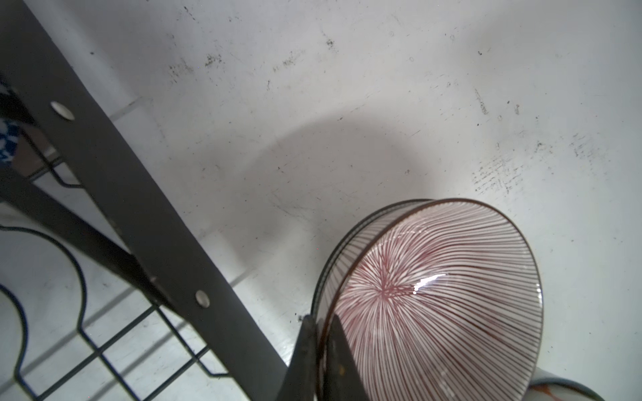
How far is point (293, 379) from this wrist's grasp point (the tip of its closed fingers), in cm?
3.2

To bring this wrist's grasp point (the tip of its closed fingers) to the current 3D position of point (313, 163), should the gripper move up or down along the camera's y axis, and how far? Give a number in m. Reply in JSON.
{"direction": "up", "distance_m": 0.072}

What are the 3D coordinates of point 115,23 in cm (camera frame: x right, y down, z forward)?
(-13.4, -10.5, 14.7)

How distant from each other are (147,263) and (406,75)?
0.193 meters

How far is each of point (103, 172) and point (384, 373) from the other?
165 millimetres

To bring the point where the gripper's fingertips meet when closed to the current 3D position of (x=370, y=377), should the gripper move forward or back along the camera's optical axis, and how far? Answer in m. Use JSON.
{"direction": "forward", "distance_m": 0.028}

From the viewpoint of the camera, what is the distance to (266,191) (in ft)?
0.519

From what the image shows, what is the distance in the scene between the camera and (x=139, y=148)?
0.148 m

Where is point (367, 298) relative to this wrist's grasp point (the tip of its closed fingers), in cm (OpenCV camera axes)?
(2.9, 0.7, 4.2)

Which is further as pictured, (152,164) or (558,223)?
(558,223)

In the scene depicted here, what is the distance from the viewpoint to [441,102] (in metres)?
0.178

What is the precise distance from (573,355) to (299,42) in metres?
0.325

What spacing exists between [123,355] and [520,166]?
313 mm

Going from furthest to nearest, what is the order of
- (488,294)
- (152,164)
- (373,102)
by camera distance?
1. (373,102)
2. (152,164)
3. (488,294)

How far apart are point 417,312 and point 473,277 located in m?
0.038

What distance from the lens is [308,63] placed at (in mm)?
164

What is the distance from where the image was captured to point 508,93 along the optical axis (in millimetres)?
186

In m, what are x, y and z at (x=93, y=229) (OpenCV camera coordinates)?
(-0.081, 0.011, 0.080)

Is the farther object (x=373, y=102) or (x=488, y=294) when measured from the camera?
(x=373, y=102)

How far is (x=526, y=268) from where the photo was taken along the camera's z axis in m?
0.116

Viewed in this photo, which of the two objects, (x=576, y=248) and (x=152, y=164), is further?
(x=576, y=248)

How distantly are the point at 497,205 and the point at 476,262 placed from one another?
83 mm

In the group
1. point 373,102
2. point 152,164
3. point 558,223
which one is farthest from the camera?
point 558,223

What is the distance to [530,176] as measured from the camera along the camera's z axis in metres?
0.188

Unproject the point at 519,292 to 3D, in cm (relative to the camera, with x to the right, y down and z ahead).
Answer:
(10.6, 4.8, 12.0)

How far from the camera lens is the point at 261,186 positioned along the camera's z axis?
0.158 m

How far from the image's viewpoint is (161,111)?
15.0 centimetres
